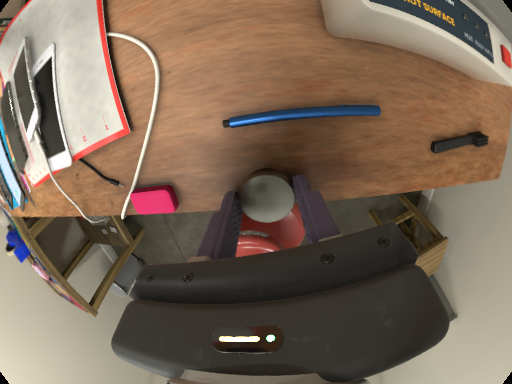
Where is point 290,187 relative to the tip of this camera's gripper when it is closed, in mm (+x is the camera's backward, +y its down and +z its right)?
(16, -5, 17)

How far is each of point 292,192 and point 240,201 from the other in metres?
0.040

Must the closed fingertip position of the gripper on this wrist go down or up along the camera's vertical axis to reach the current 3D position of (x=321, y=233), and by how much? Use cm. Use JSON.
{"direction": "down", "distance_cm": 1.8}

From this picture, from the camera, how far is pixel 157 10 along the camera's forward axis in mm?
84

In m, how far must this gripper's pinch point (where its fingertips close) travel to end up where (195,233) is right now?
1.152

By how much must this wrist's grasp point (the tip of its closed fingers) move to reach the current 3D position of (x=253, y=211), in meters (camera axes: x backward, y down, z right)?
(0.004, 0.014, -0.011)

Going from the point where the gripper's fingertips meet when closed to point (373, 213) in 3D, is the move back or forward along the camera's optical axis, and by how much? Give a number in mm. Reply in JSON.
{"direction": "forward", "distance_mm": 847}

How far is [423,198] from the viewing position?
3.091ft

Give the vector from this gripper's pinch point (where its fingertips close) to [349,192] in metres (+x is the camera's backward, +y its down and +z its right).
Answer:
(-0.003, -0.001, 0.075)

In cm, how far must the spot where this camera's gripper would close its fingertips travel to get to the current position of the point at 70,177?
25.4

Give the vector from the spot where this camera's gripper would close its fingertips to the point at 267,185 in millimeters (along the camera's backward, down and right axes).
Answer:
(16, -6, 0)

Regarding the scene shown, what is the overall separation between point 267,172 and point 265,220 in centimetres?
4.1

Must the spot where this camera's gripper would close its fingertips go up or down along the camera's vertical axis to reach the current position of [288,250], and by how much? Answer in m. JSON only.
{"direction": "down", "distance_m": 0.019}

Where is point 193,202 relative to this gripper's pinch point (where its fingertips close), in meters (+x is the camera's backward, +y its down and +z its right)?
(-0.015, 0.008, -0.067)

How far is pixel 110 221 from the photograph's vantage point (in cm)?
95.8

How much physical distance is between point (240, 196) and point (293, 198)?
4.0cm

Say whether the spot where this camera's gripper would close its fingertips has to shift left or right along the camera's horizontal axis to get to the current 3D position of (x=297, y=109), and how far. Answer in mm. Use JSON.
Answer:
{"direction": "right", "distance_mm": 20}

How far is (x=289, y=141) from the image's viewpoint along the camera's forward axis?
13.7cm

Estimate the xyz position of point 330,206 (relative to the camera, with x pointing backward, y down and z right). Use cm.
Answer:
(-104.2, 8.5, 43.6)

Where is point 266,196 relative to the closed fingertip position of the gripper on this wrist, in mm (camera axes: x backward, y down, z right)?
(11, 2, -1)
